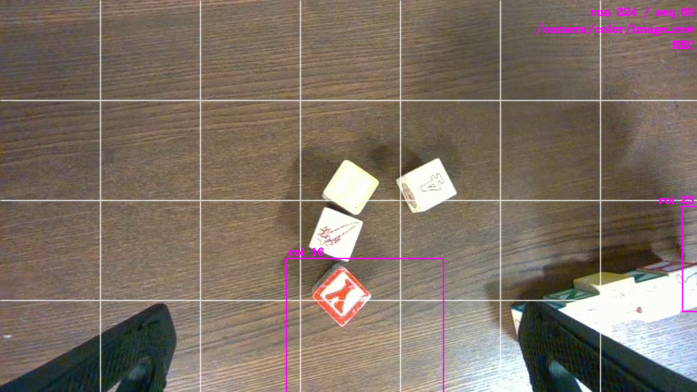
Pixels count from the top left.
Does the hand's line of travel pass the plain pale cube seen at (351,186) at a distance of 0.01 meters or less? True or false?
false

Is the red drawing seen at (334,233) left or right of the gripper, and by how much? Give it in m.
left: 0.010 meters

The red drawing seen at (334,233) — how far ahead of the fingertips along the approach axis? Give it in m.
0.141 meters

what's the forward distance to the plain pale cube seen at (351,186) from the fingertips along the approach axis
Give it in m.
0.159 meters

